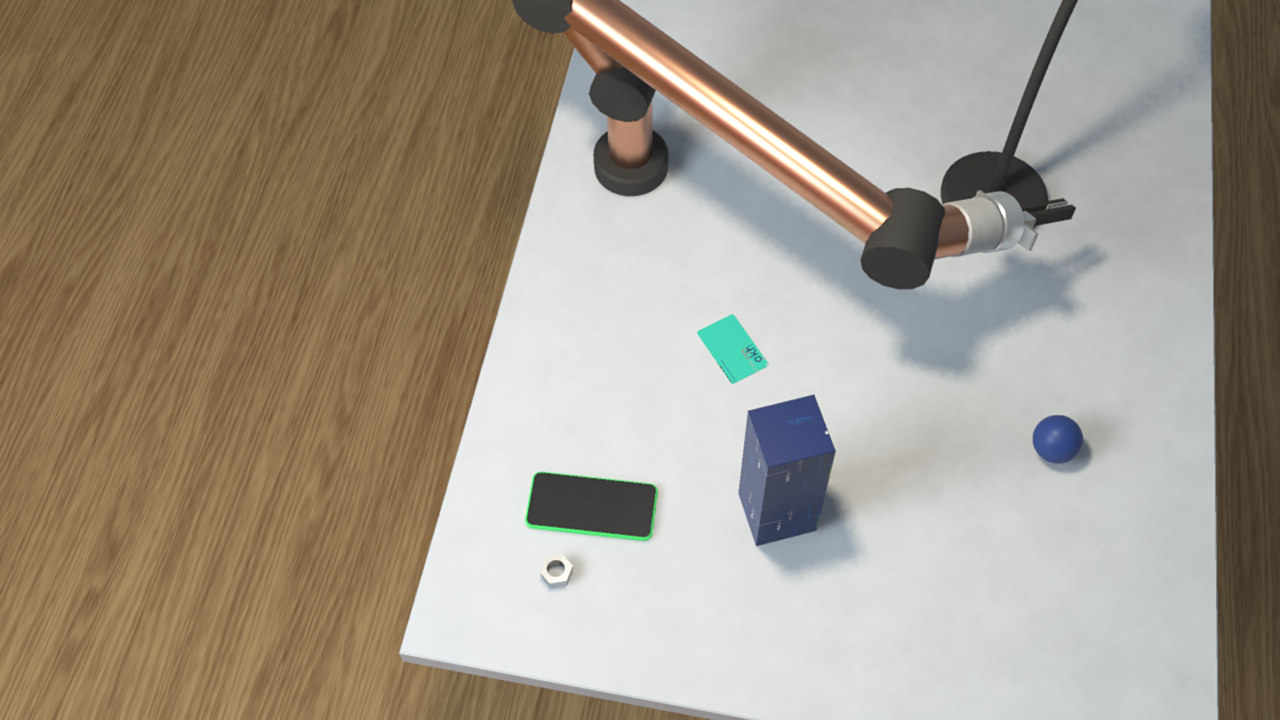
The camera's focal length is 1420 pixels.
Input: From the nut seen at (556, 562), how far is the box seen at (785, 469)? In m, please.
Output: Around 0.30 metres.
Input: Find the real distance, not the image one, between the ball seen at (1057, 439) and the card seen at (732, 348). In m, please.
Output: Around 0.40 metres.
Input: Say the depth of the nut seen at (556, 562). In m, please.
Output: Around 1.59 metres.
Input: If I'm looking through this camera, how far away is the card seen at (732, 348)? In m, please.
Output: Around 1.74 metres.
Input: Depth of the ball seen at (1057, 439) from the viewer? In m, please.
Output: Around 1.62 metres.
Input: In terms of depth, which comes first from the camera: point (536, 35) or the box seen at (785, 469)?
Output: The box seen at (785, 469).
